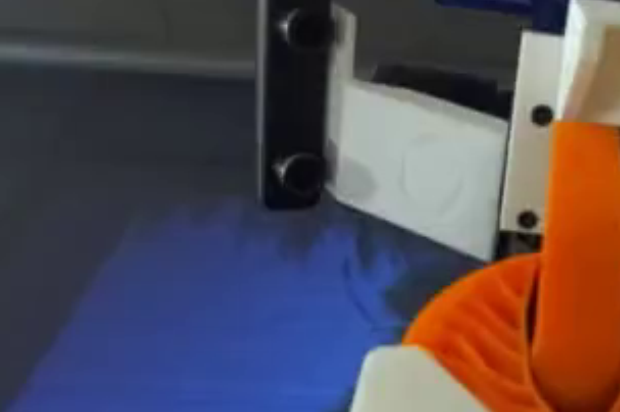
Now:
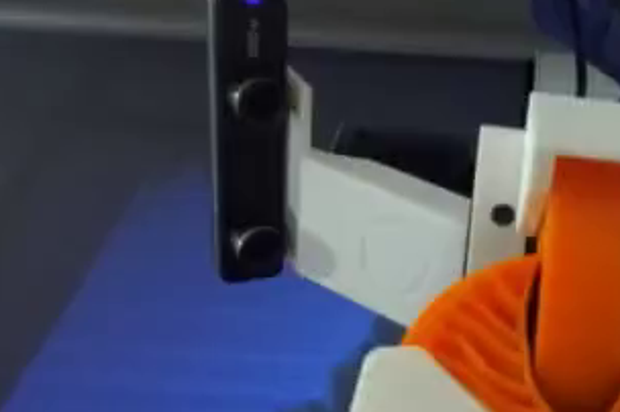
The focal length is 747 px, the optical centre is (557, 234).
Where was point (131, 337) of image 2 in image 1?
[121, 365]
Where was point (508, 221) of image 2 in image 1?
[547, 122]
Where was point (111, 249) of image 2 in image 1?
[103, 278]
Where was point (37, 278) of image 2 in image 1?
[27, 306]
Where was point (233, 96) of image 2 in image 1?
[282, 26]
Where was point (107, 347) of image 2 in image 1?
[96, 376]
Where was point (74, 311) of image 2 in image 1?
[64, 339]
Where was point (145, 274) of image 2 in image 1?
[137, 302]
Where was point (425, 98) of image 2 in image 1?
hidden
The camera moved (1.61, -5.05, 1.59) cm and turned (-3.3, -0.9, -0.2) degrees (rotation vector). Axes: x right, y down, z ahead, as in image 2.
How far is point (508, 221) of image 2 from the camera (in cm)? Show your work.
Same point in image 1: (547, 122)
Lens distortion: small
Corrected for the turn = (547, 122) rotated by (3.3, 0.9, 0.2) degrees = (559, 78)
Shift in y = 78 − 221 = -143 px
Pixels from centre = 78 − 234 = -156 px
Depth = (focal length × move down − pixels from centre × move ahead) / shift = (747 × (-5.05) − (-156) × 1.59) / (-143) = (-3772.35 − (-248.04)) / (-143) = -3524.31 / (-143) = 24.6 cm
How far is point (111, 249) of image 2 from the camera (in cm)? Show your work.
Same point in image 1: (103, 278)
Lens distortion: small
Corrected for the turn = (103, 278) rotated by (3.3, 0.9, 0.2) degrees = (120, 233)
Shift in y = 233 − 249 = -16 px
Pixels from centre = 233 − 234 = -1 px
Depth = (focal length × move down − pixels from centre × move ahead) / shift = (747 × (-5.05) − (-1) × 1.59) / (-16) = (-3772.35 − (-1.59)) / (-16) = -3770.76 / (-16) = 235.7 cm
